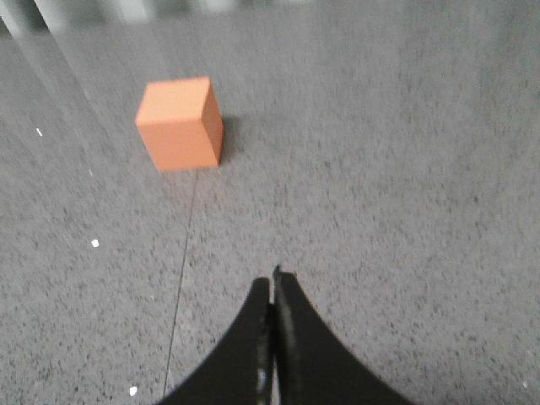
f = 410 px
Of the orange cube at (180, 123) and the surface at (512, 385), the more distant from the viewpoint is the orange cube at (180, 123).
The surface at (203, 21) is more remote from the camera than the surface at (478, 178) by 25.1 cm.
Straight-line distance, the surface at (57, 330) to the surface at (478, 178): 35.1 cm.
